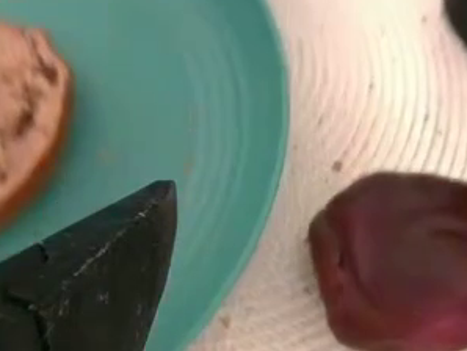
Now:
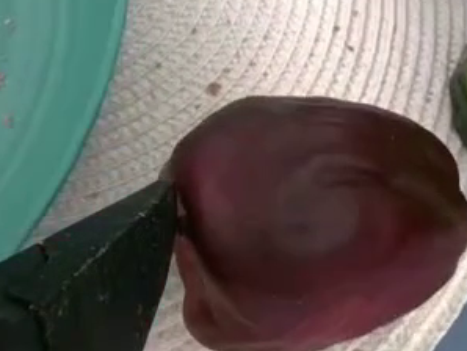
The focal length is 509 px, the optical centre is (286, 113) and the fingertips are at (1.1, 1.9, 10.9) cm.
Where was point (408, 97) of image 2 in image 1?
out of view
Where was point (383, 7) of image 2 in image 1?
[462, 97]
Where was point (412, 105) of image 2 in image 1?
out of view
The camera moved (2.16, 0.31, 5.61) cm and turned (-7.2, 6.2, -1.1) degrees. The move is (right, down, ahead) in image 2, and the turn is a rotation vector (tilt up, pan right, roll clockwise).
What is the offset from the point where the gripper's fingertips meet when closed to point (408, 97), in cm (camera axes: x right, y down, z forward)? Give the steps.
In image 1: out of view, so can't triangulate
Depth ≈ 17.8 cm
Right of the camera = (x - centre x) × depth / focal length = (408 - 286) × 17.8 / 509 = 4.3 cm
Down from the camera = (y - centre y) × depth / focal length = (97 - 113) × 17.8 / 509 = -0.6 cm
From the fingertips = (right, down, depth) - fingertips = (4.3, -0.6, 17.8) - (1.1, 1.9, 10.9) = (3.2, -2.5, 6.9) cm
Would closing now pinch that exact spot? no
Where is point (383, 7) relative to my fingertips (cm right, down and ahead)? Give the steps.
In image 1: (462, 97)
Lens distortion: small
With the camera's turn undone = (462, 97) rotated by (7.2, -6.2, 1.1) degrees = (405, 37)
Shift in y = 37 - 7 = 30 px
Pixels from centre = 37 - 113 = -76 px
Depth = (focal length × move down - pixels from centre × move ahead) / shift = (509 × 0.31 - (-76) × 5.61) / 30 = (157.79 - (-426.36)) / 30 = 584.15 / 30 = 19.5 cm
Right of the camera = (x - centre x) × depth / focal length = (383 - 286) × 19.5 / 509 = 3.7 cm
Down from the camera = (y - centre y) × depth / focal length = (7 - 113) × 19.5 / 509 = -4.1 cm
From the fingertips = (right, down, depth) - fingertips = (3.7, -4.1, 19.5) - (1.1, 1.9, 10.9) = (2.6, -6.0, 8.6) cm
Would closing now pinch that exact spot? no
